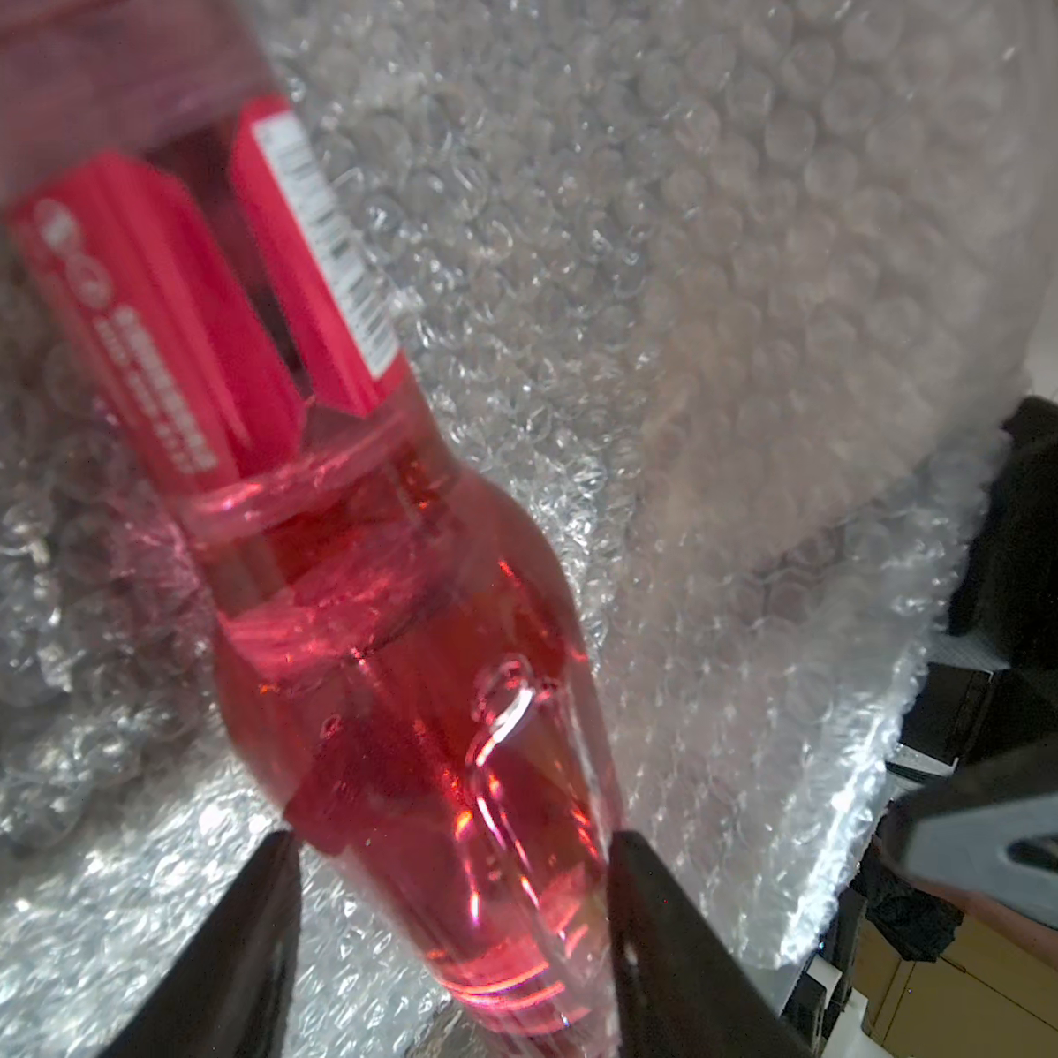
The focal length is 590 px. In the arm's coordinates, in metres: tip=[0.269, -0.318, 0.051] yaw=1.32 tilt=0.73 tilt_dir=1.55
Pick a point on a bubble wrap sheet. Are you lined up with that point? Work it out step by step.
Bubble wrap sheet: pixel (584, 199)
Where the gripper would land, going straight down: (328, 742)
Offset right in the picture ≈ 0.070 m
Offset up in the picture ≈ 0.102 m
Picture right, in the arm's axes = (cos(yaw), sin(yaw)) = (cos(1.32), sin(1.32)) = (0.248, 0.969)
Picture up, in the arm's axes = (-sin(yaw), cos(yaw)) = (-0.969, 0.248)
Move = offset right · picture right + offset up · picture up = 0.070 · (0.248, 0.969) + 0.102 · (-0.969, 0.248) = (-0.081, 0.093) m
Goal = tip + move = (0.269, -0.318) + (-0.081, 0.093) = (0.188, -0.225) m
Distance to move = √((-0.081)² + 0.093²) = 0.123 m
Lined up (within 0.02 m)? 0.123 ≥ 0.02, so no
